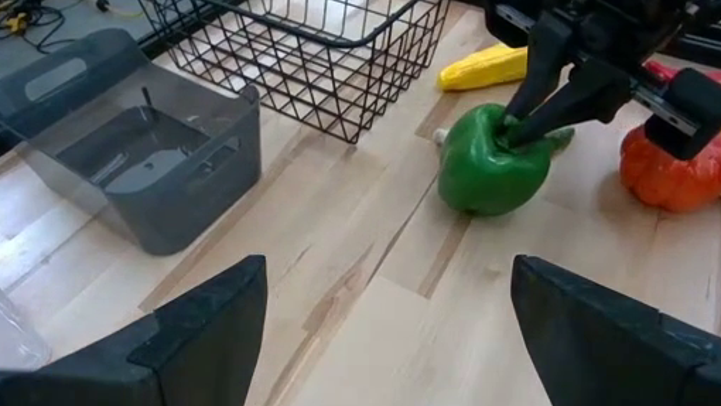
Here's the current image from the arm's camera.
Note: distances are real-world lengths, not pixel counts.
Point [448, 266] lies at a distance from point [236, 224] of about 0.171 meters.
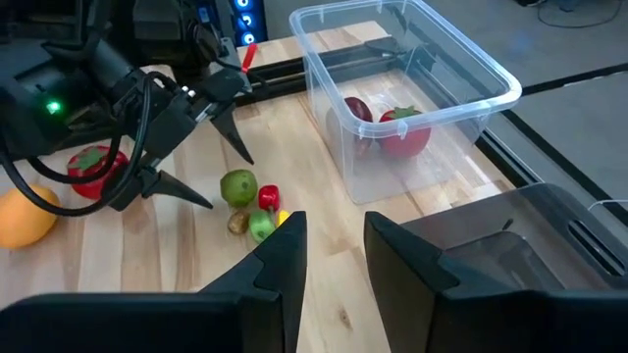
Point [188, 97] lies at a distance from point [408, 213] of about 0.281 meters.
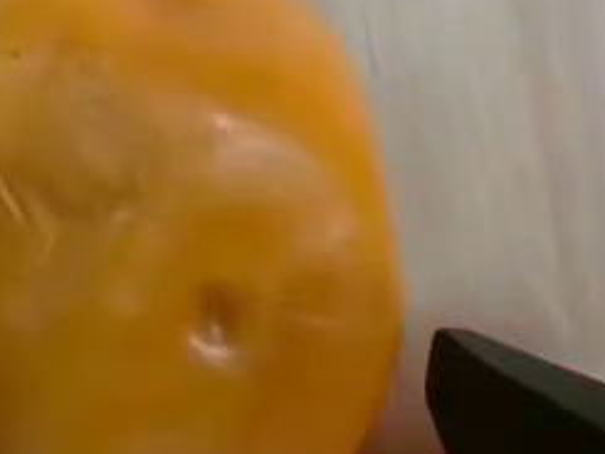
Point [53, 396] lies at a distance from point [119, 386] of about 0.007 meters.
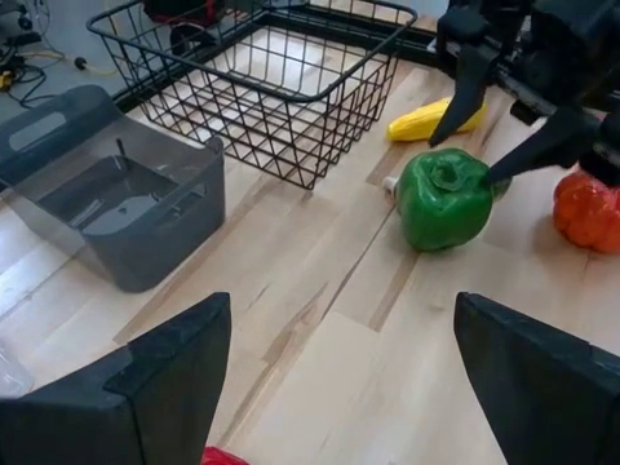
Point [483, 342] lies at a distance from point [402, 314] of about 0.251 meters.
